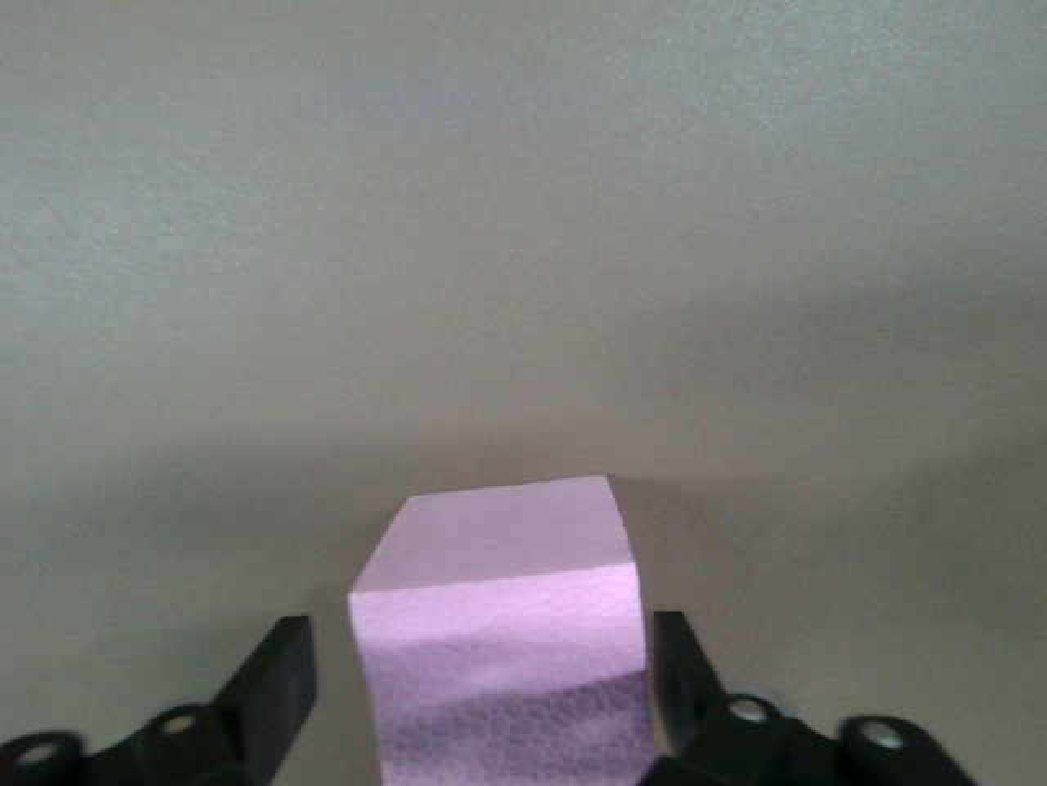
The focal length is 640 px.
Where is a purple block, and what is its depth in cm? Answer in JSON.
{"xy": [496, 613], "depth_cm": 12.2}
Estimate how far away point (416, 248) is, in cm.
16.6
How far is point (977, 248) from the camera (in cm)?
16.8
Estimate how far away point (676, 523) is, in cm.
18.4
